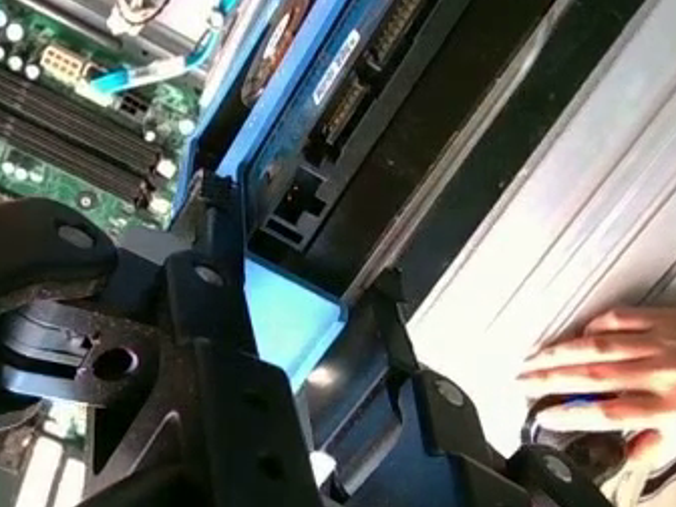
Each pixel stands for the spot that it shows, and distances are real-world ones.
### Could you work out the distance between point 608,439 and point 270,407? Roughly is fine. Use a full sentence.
Point 608,439 and point 270,407 are 18 inches apart.

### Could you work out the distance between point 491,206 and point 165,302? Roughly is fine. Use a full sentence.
Point 491,206 and point 165,302 are 7 inches apart.

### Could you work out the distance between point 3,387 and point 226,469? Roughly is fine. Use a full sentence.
Point 3,387 and point 226,469 are 2 inches apart.

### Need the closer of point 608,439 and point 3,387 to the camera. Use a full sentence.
Comparing point 608,439 and point 3,387, the smaller distance from the camera belongs to point 3,387.

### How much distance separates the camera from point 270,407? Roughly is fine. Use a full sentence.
The z-distance from the camera to point 270,407 is 3 inches.

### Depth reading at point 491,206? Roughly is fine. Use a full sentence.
Relative to the camera, point 491,206 sits at a depth of 11 inches.

